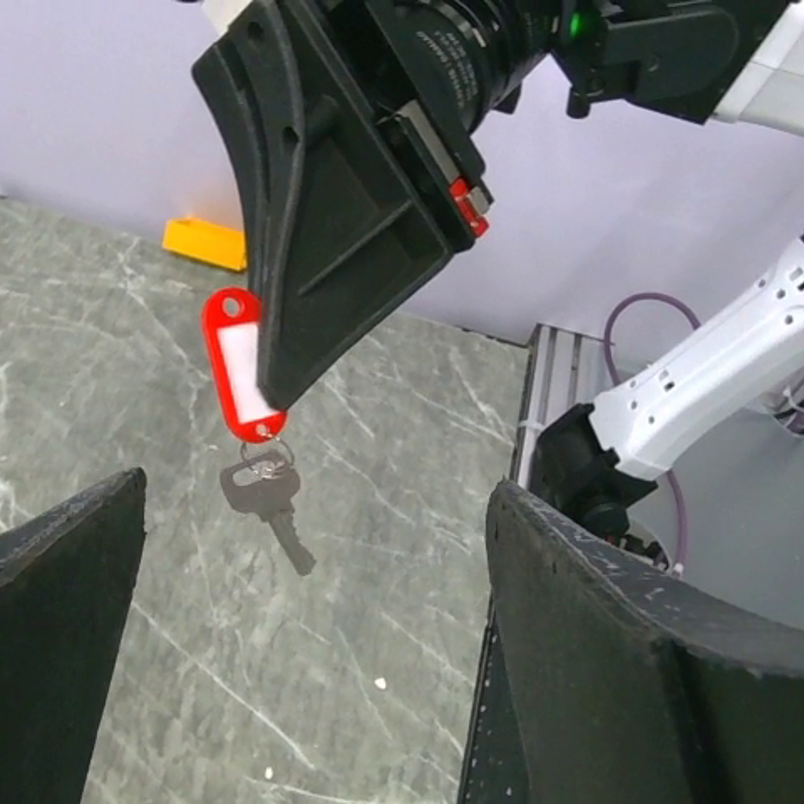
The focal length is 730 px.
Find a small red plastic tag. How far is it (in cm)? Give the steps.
Pixel: (233, 309)
Endpoints: (224, 290), (260, 442)
Size in pixels = √((260 - 224)² + (442 - 290)²) = 156 px
True size ≈ 4.9 cm
Depth = focal length × true size / size in pixels = 730 × 4.9 / 156 = 22.9 cm
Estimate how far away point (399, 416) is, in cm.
74.4
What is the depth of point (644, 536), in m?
0.67
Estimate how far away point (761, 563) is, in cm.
68.0
